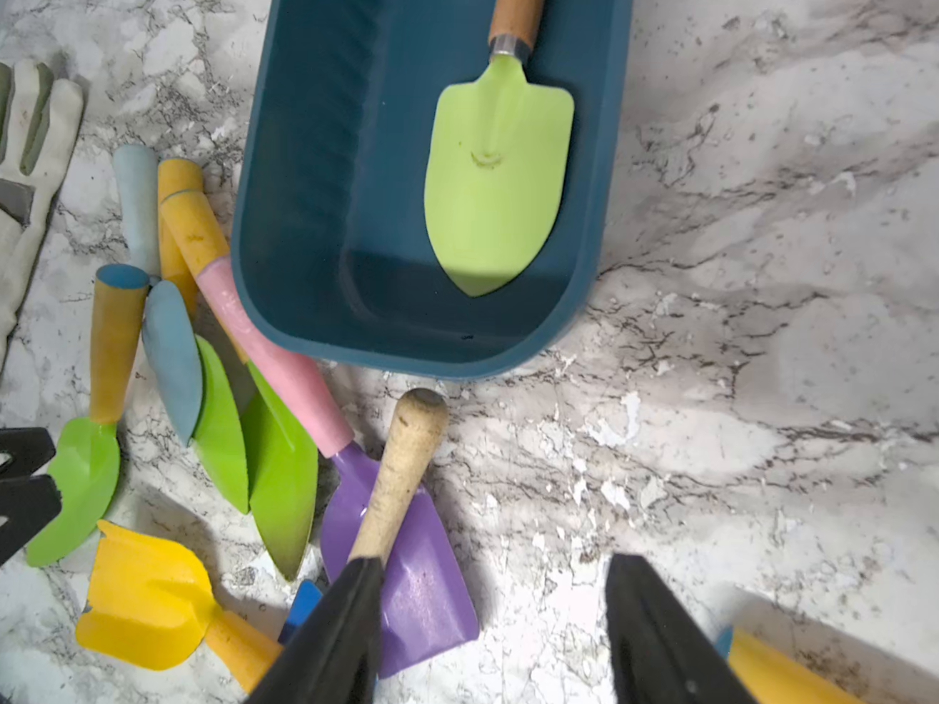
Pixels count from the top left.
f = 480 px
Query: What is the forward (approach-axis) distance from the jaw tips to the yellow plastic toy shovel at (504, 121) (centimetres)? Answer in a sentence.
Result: The approach-axis offset between the TCP and the yellow plastic toy shovel at (504, 121) is 17.8 cm.
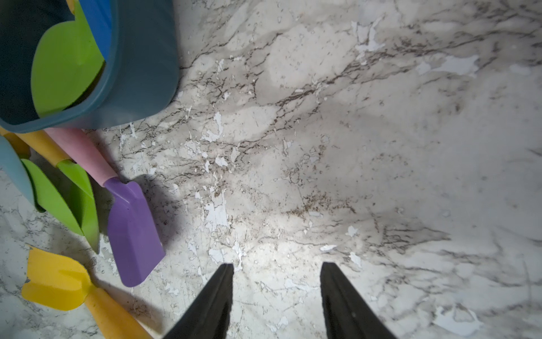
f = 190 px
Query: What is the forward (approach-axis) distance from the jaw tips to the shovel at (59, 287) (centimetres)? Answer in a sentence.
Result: The approach-axis offset between the TCP and the shovel at (59, 287) is 8.4 cm.
